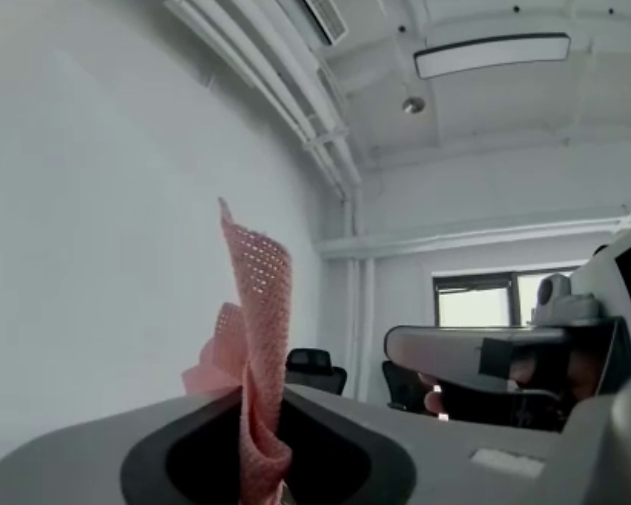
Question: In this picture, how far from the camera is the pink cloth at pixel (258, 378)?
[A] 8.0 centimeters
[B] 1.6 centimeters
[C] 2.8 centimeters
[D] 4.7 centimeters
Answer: [A] 8.0 centimeters

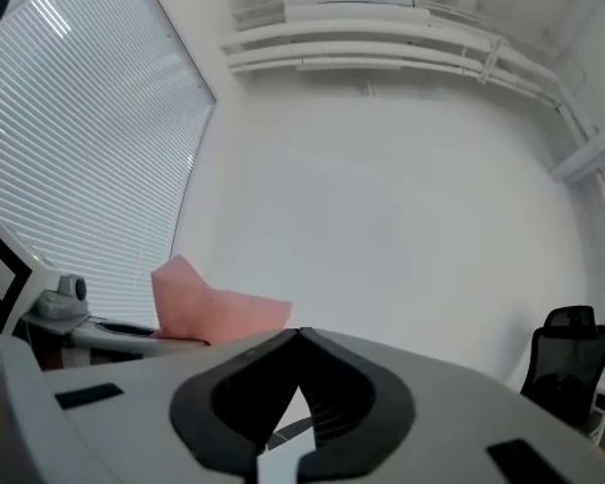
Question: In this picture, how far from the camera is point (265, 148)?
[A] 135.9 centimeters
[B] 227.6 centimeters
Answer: [A] 135.9 centimeters

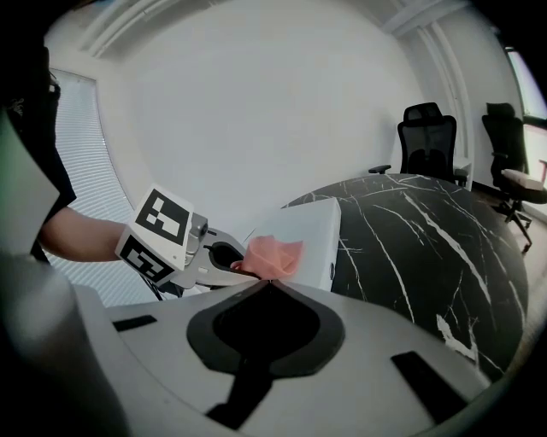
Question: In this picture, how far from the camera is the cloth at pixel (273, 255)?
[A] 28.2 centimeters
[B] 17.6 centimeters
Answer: [B] 17.6 centimeters

